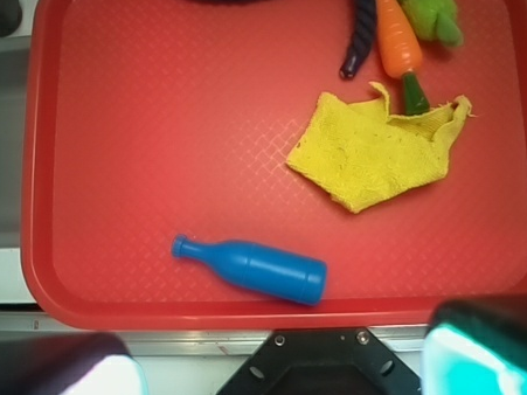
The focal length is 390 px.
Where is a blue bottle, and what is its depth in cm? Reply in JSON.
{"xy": [252, 269], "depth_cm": 26.6}
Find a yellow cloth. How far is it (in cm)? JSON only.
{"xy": [379, 151], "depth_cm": 26.7}
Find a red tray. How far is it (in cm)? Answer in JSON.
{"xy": [168, 146], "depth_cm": 29.3}
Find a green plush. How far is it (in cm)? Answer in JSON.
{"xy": [429, 2], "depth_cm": 27.8}
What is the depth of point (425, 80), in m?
0.30
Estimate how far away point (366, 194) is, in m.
0.27
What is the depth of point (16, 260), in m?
0.29
